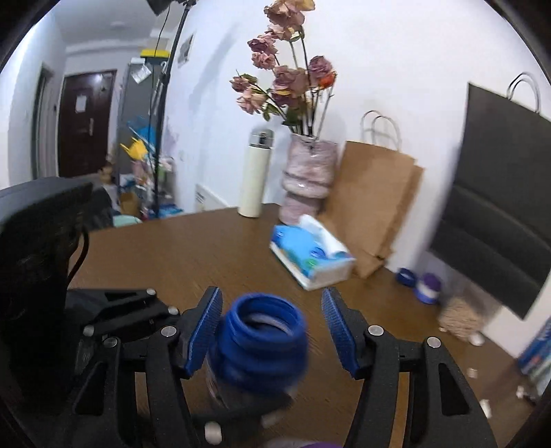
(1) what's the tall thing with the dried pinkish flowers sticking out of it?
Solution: it's a vase with a marbled pink and grey look.
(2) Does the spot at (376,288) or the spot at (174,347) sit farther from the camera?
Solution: The spot at (376,288).
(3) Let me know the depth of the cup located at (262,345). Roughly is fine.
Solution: 9 cm.
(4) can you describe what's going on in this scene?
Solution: a black gripper with blue fingertips is reaching over a brown wooden table, with a round blue object right by its fingers. further back there's a tissue box, a flower vase, a white cylinder and some paper bags against a white wall. a dark door and some clutter are visible in the room behind.
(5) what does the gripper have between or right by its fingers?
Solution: a round blue object, maybe a cup
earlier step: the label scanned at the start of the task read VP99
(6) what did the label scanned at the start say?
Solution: the label read VP99.
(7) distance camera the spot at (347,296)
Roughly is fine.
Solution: 34 cm.
